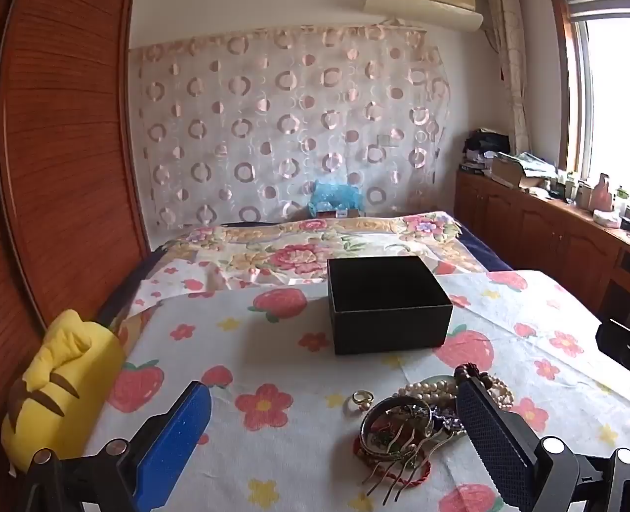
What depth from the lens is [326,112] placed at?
2001 mm

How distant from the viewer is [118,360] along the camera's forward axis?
0.532 m

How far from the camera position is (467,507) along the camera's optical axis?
0.145 metres

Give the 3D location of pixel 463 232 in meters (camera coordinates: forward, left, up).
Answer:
(1.400, -0.739, 0.138)

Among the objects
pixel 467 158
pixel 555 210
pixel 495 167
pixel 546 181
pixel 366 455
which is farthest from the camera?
pixel 467 158

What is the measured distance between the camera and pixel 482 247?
4.096 ft

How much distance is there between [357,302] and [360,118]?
76.76 inches

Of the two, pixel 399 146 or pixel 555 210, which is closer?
pixel 555 210

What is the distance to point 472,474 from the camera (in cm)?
17.0

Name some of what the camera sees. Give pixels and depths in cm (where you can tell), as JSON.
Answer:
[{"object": "strawberry cloth", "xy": [285, 504], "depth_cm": 16.6}, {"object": "black box", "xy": [386, 304]}]

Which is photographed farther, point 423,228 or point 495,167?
point 495,167

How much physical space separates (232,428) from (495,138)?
2.407m

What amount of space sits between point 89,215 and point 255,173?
1393mm

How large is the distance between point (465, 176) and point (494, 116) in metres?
0.628

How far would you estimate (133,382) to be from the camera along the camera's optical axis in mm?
283

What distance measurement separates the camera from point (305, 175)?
2.182 m

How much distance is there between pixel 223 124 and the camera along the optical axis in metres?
1.957

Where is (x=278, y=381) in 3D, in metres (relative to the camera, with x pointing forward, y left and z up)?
(0.287, 0.038, -0.126)
